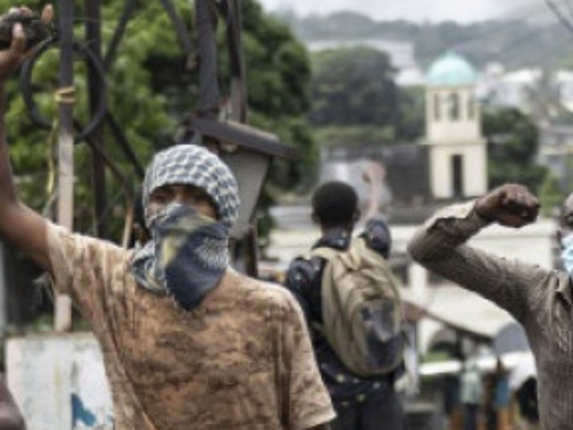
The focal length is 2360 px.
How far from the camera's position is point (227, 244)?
5.50 metres

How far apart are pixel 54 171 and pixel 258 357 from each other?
8.57 metres

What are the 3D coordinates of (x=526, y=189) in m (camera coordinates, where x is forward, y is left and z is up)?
(6.00, -0.61, 0.07)

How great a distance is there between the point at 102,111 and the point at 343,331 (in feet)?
7.18

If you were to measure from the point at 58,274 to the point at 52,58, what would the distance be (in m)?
40.7

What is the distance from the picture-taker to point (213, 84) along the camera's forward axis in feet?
39.3

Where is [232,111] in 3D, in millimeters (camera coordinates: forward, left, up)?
(13027, 290, 563)

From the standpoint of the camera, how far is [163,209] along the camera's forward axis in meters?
5.41

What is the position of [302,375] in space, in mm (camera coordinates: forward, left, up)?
(5455, -36, -371)

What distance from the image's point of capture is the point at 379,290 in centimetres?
1053

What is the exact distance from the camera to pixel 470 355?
67.3m

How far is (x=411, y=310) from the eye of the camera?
47221 mm

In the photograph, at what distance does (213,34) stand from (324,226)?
63.4 inches

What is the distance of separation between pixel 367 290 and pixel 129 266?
5108mm

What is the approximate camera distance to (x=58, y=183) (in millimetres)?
13319

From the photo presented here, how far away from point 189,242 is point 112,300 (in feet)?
0.75

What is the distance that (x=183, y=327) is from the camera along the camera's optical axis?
5367mm

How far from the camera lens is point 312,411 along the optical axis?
544 cm
